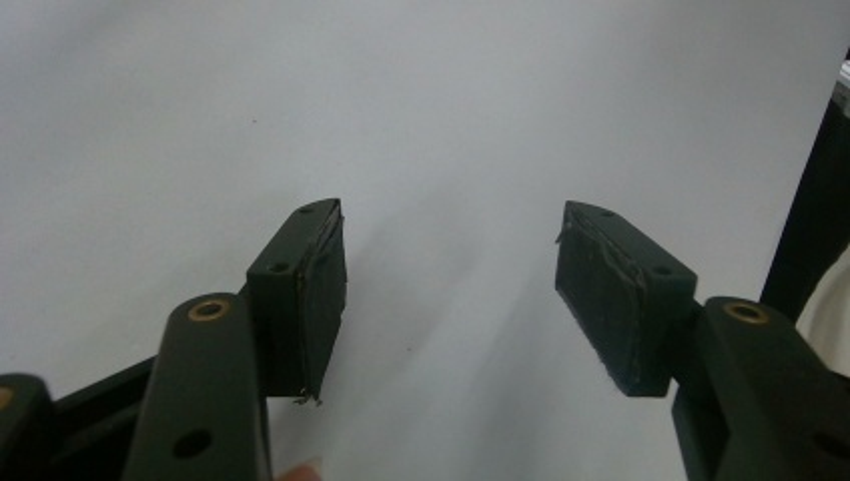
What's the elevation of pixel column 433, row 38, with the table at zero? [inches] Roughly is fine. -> 0
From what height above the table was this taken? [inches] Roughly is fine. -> 5
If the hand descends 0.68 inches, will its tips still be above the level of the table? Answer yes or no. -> yes
